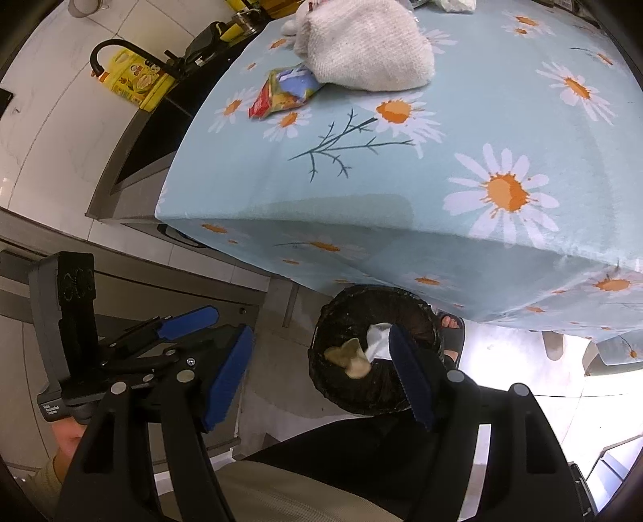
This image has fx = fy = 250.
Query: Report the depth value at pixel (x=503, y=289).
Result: around 5.8 inches
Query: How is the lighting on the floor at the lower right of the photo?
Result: Bright, with strong glare
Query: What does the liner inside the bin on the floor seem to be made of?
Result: It seems to be made of thin black plastic.
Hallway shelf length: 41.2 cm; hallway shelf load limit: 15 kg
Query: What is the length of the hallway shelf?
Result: 41.2 cm
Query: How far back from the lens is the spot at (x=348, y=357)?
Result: around 18.1 inches
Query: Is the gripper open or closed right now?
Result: It's open
